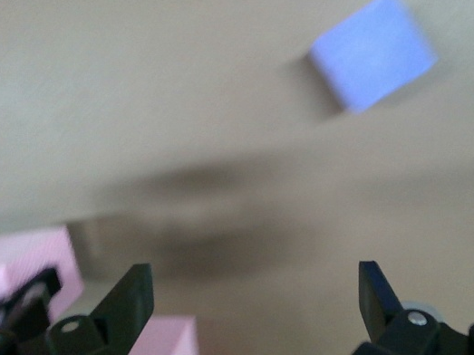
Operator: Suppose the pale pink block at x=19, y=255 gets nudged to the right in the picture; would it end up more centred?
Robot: yes
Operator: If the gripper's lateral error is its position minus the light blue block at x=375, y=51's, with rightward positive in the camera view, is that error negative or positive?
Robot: negative
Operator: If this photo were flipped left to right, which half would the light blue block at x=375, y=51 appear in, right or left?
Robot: left
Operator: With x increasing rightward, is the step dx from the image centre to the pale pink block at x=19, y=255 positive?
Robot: no
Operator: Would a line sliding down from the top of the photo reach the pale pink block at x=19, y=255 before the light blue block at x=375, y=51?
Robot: no
